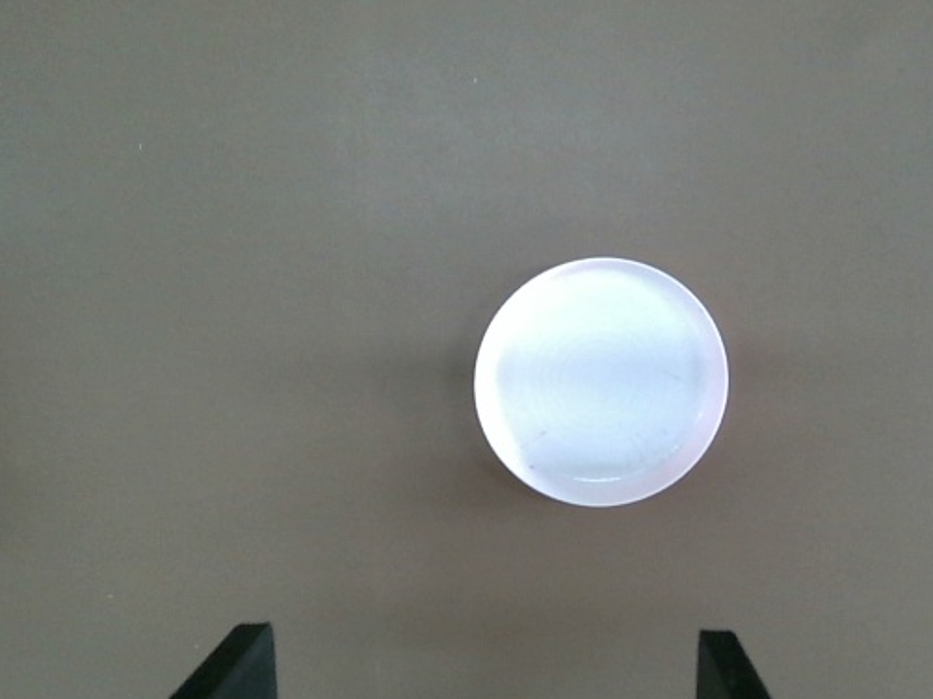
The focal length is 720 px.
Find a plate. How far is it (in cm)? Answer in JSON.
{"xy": [603, 367], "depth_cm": 53.9}
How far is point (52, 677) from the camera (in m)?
0.586
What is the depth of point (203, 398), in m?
0.542
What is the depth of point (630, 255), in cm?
52.6
